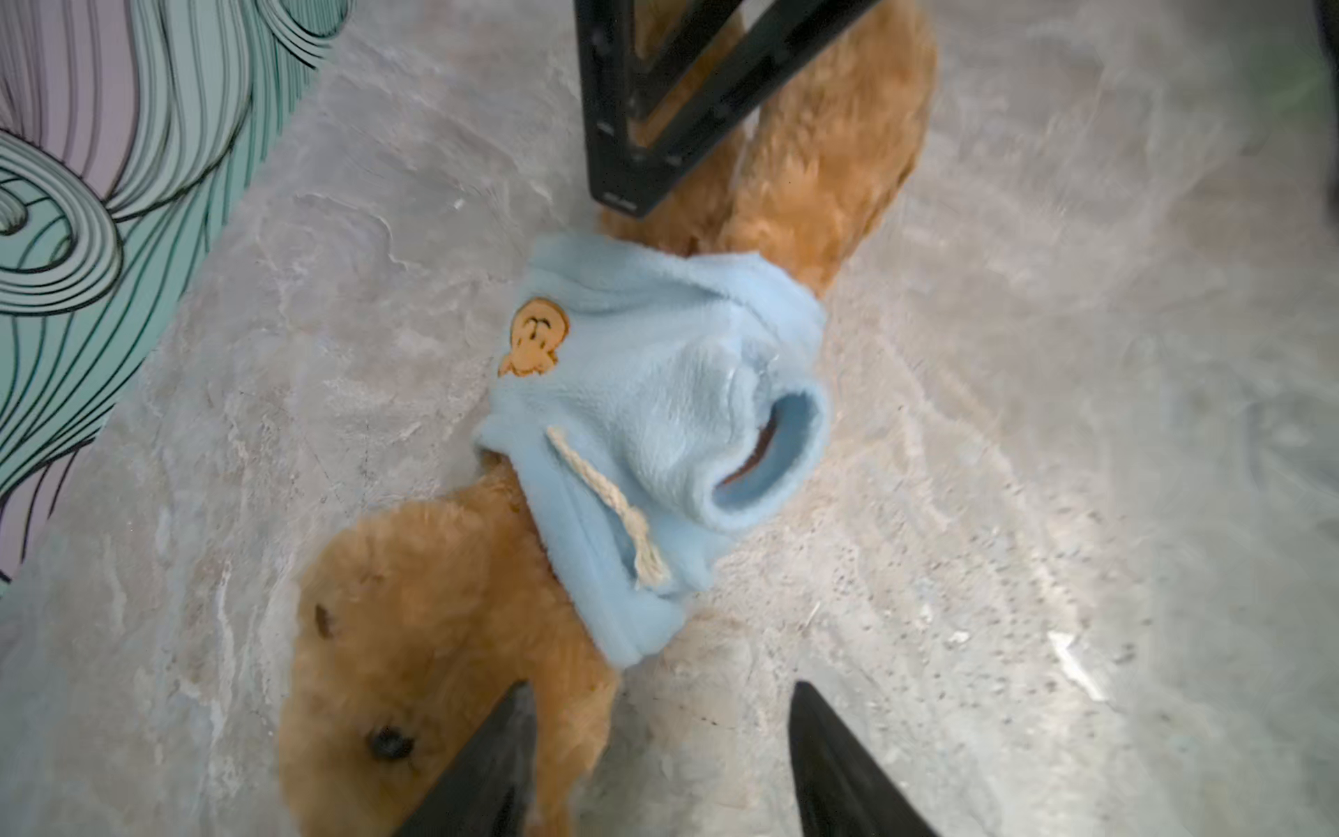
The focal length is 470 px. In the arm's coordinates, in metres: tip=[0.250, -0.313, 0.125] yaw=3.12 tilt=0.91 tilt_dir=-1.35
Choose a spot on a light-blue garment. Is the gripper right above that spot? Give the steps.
Light-blue garment: pixel (685, 356)
Where the gripper would land: (735, 675)
Gap right in the picture ≈ 0.007 m (as if seen from straight overhead; perspective puts the point's pixel left of the landing spot)
Gap up in the picture ≈ 0.077 m
Picture right, in the arm's axes = (cos(yaw), sin(yaw)) = (cos(3.12), sin(3.12)) = (-1.000, 0.022)
Picture up, in the arm's axes = (-sin(yaw), cos(yaw)) = (-0.022, -1.000)
Move = gap right × picture right + gap up × picture up = 0.007 × (-1.000, 0.022) + 0.077 × (-0.022, -1.000) = (-0.009, -0.077) m
Target = tip + move = (0.250, -0.313) + (-0.009, -0.077) = (0.241, -0.390) m
Length of the move = √((-0.009)² + (-0.077)²) = 0.078 m
Lined up (within 0.02 m)? 0.078 ≥ 0.02, so no
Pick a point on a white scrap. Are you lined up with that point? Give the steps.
White scrap: pixel (1062, 640)
Where the gripper would land: (735, 675)
Gap right in the picture ≈ 0.120 m
Gap up in the picture ≈ 0.012 m
Picture right, in the arm's axes = (cos(yaw), sin(yaw)) = (cos(3.12), sin(3.12)) = (-1.000, 0.022)
Picture up, in the arm's axes = (-sin(yaw), cos(yaw)) = (-0.022, -1.000)
Move = gap right × picture right + gap up × picture up = 0.120 × (-1.000, 0.022) + 0.012 × (-0.022, -1.000) = (-0.120, -0.009) m
Target = tip + move = (0.250, -0.313) + (-0.120, -0.009) = (0.130, -0.322) m
Length of the move = √((-0.120)² + (-0.009)²) = 0.120 m
Lined up (within 0.02 m)? 0.120 ≥ 0.02, so no
